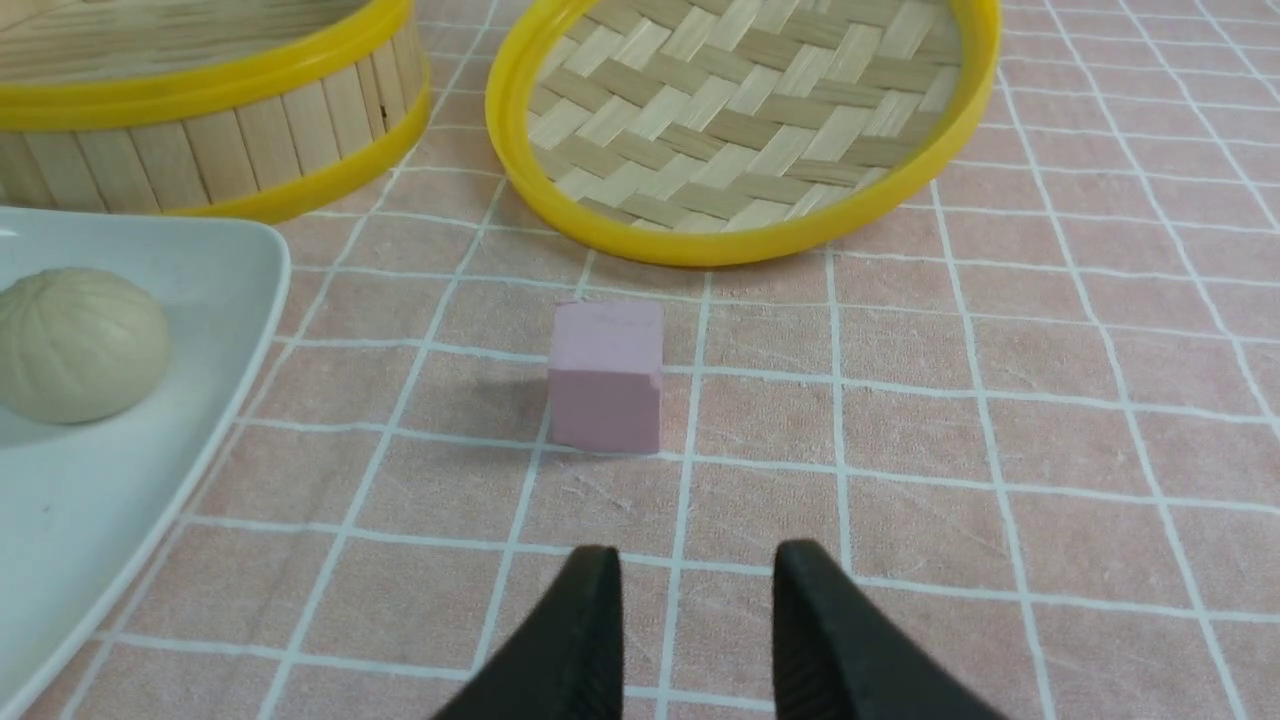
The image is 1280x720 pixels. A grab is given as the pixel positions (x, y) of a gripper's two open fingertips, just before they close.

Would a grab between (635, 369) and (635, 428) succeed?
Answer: No

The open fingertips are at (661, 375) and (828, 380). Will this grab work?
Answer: No

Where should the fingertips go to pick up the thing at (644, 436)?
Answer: [[522, 396], [693, 399]]

